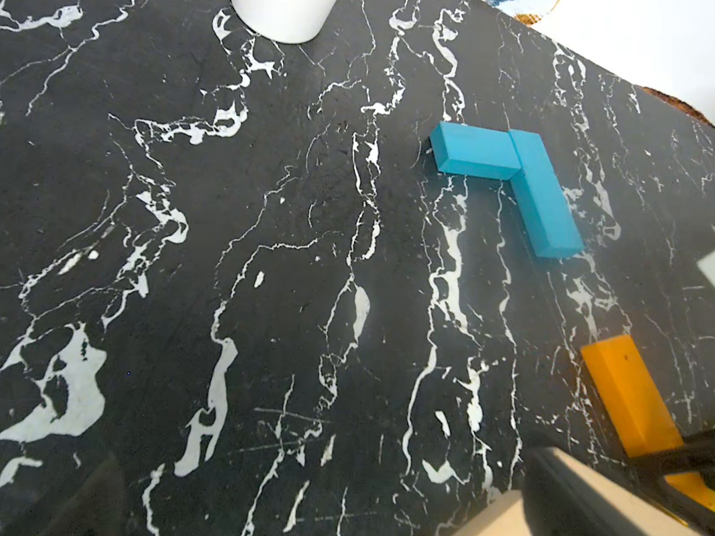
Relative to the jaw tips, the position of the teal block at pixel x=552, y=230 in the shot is higher.
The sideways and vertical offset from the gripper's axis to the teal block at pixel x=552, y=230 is 0.145 metres to the right and 0.028 metres down.
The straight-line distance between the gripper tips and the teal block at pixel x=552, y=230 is 0.229 metres.
